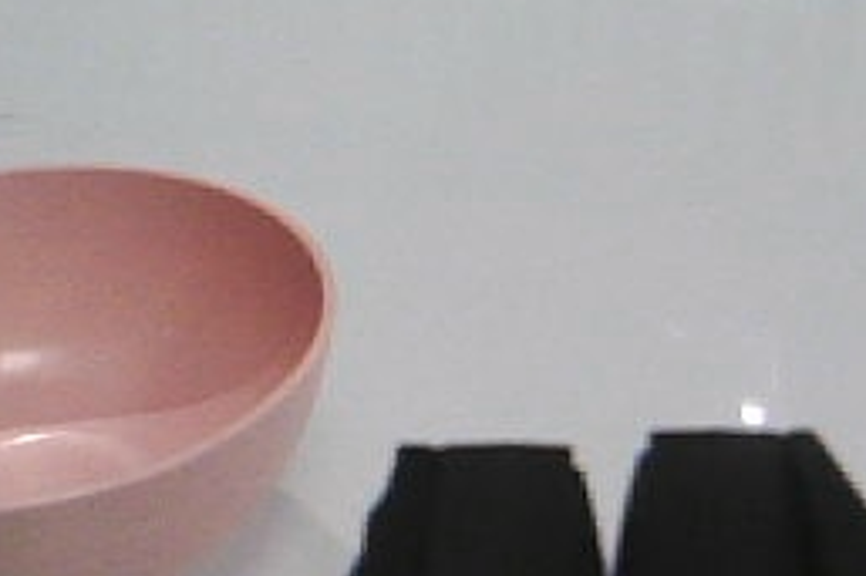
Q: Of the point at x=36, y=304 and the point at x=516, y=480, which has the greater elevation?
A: The point at x=516, y=480.
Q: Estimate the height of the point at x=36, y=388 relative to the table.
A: About 1.5 centimeters.
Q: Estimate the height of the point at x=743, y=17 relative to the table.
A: About 0.0 centimeters.
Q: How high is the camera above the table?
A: About 26.0 centimeters.
